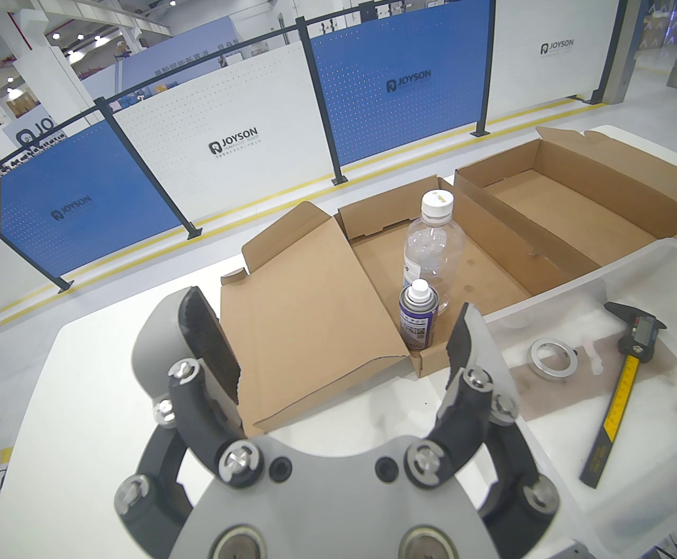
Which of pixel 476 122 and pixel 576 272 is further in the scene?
pixel 476 122

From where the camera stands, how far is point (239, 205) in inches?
93.89

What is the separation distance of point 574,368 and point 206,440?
0.376 m

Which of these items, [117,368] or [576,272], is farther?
[117,368]

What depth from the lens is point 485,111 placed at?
7.391 feet

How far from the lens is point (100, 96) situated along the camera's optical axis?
160.2 centimetres

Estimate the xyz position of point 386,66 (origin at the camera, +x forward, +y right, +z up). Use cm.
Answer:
(188.1, 41.4, 173.5)

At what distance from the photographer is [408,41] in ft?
5.852

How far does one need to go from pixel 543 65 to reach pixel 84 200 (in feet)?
13.715

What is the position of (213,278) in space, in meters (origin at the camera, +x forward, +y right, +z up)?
(0.546, -0.259, 0.025)

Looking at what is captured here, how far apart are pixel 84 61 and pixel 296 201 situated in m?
2.136

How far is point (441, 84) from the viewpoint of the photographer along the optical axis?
203.8cm

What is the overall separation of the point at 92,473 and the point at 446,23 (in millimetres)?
2921

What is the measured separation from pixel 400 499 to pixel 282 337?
0.344m

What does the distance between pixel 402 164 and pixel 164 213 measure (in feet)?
7.299

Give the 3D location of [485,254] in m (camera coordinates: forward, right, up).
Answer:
(0.422, 0.256, 0.061)

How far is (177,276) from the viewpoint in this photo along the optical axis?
6.743 ft

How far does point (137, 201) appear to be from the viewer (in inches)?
82.91

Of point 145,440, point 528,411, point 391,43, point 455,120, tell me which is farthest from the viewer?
point 455,120

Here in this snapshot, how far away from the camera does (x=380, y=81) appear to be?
1940 millimetres

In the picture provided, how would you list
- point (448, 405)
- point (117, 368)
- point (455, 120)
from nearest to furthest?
1. point (448, 405)
2. point (117, 368)
3. point (455, 120)

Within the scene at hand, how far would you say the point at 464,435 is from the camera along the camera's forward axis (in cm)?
6.9

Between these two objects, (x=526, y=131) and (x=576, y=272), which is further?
(x=526, y=131)
